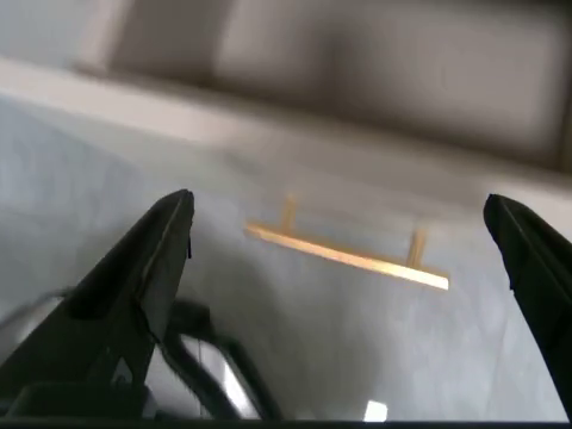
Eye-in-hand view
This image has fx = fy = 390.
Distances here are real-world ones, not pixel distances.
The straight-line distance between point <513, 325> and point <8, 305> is 36.6 inches.
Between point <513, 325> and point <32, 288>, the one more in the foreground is point <513, 325>.
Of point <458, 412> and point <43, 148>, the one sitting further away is point <43, 148>.
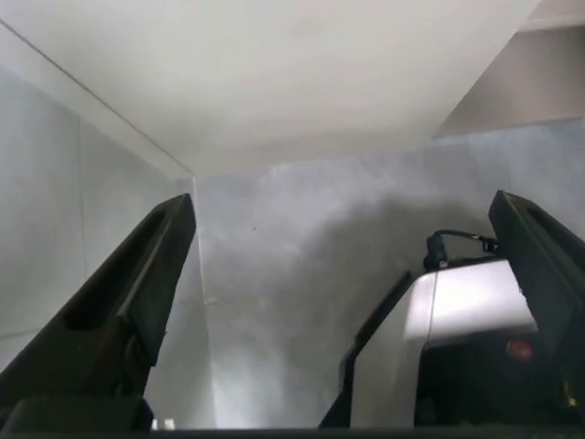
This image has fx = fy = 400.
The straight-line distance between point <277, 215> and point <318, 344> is 10.1 inches.
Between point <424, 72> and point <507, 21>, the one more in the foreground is point <507, 21>.
